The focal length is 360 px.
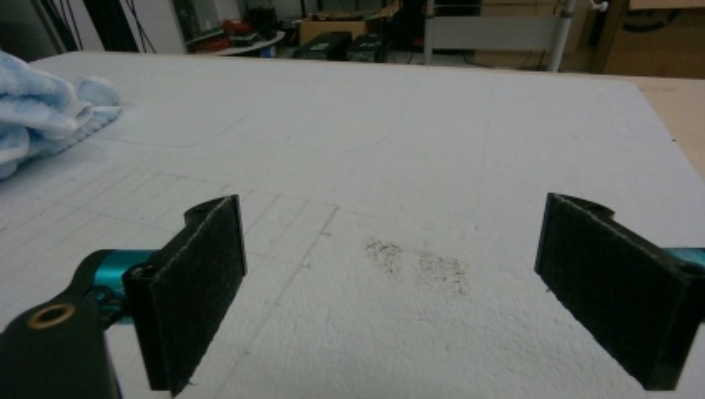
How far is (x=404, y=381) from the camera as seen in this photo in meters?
0.125

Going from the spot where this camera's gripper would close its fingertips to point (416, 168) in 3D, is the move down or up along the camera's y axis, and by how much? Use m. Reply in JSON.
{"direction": "up", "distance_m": 0.026}

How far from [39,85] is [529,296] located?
0.336m

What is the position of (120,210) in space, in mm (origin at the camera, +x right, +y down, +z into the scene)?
(-141, 7, 219)

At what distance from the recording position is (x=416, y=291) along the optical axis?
15.6 cm

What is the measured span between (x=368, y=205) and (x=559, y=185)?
0.371 feet

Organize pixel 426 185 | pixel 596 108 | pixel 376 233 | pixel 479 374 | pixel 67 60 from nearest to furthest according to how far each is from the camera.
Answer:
pixel 479 374
pixel 376 233
pixel 426 185
pixel 596 108
pixel 67 60

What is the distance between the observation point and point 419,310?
0.149m

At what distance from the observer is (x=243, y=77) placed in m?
0.418

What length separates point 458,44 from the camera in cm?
177.7

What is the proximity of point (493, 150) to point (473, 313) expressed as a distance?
138 mm

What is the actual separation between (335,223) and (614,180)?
6.55 inches

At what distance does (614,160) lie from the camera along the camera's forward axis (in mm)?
229

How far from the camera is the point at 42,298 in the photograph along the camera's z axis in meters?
0.166

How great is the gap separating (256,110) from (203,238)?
0.275 meters

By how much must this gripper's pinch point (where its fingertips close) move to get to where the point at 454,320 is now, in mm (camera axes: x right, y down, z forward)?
(32, 42, 32)

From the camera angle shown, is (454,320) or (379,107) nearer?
(454,320)

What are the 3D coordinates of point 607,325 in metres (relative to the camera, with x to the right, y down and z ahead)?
(0.052, 0.026, 0.073)

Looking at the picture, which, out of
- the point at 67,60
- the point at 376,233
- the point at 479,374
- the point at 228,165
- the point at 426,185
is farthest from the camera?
the point at 67,60

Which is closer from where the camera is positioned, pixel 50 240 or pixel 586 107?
pixel 50 240

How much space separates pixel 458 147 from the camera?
0.254 m

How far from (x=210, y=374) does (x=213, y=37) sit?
298.7 centimetres

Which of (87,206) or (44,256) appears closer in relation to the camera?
(44,256)

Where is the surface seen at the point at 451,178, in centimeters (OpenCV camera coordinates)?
(6.1, -1.3, 22.3)

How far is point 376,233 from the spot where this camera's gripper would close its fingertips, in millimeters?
77

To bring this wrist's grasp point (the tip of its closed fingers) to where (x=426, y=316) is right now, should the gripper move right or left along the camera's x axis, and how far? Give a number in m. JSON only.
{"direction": "right", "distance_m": 0.021}

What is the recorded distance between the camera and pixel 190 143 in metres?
0.286
